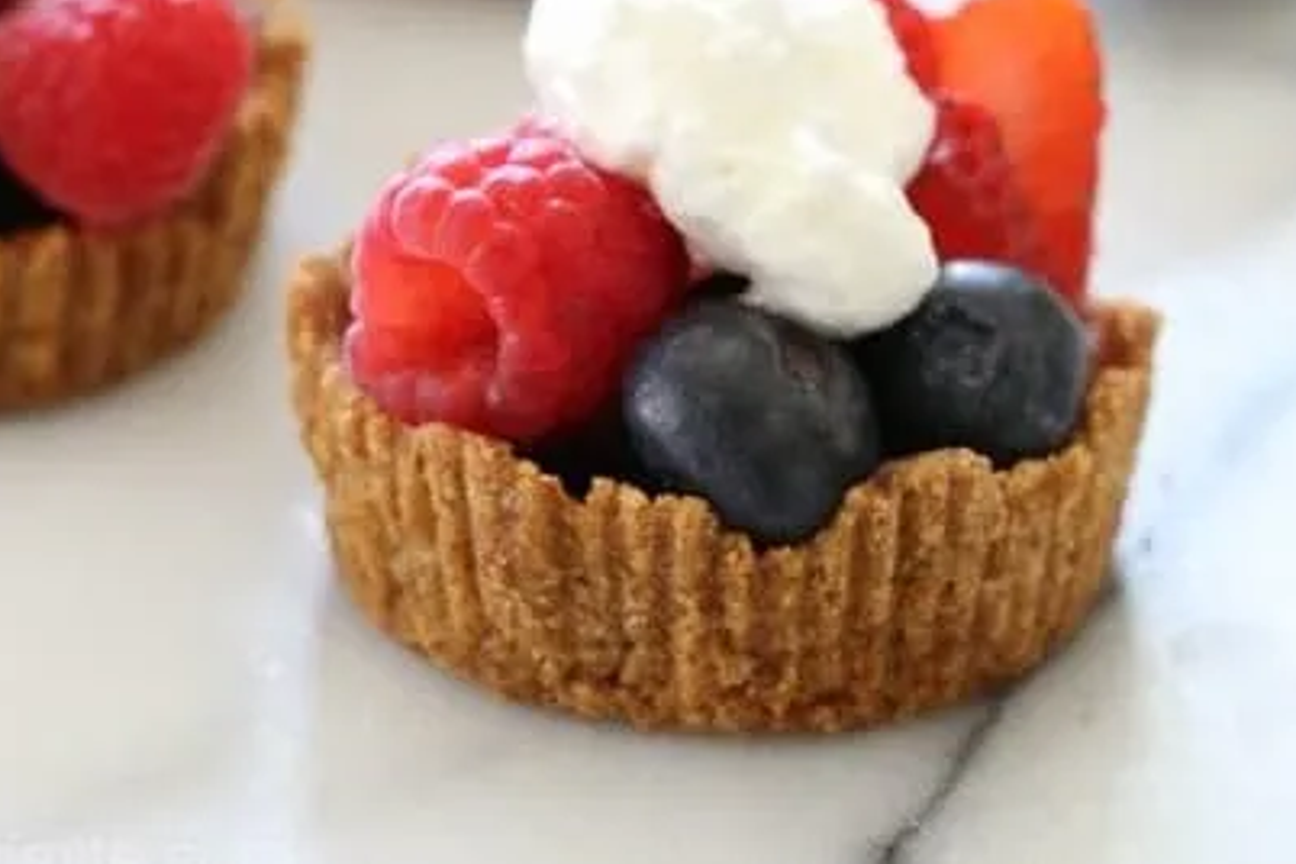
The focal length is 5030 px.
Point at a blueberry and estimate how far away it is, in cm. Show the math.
Position in the image: (752, 417)
Edges: (643, 349), (852, 485)
Size in pixels = √((852 - 643)² + (485 - 349)²) = 249 px
True size ≈ 1.8 cm
Distance = focal length · true size / size in pixels = 5030 · 1.8 / 249 = 36.4 cm
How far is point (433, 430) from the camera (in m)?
0.368
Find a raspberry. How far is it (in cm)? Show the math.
Position in the image: (507, 288)
Edges: (349, 356), (662, 220)
Size in pixels = √((662 - 349)² + (356 - 220)²) = 341 px
True size ≈ 2.5 cm
Distance = focal length · true size / size in pixels = 5030 · 2.5 / 341 = 36.9 cm
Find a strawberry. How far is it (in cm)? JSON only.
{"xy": [1036, 108], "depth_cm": 39.4}
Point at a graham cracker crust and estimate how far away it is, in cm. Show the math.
Position in the image: (707, 588)
Edges: (333, 543), (1100, 581)
Size in pixels = √((1100 - 333)² + (581 - 543)²) = 768 px
True size ≈ 5.7 cm
Distance = focal length · true size / size in pixels = 5030 · 5.7 / 768 = 37.3 cm
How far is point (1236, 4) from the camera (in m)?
0.493
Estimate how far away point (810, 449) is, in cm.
36.1
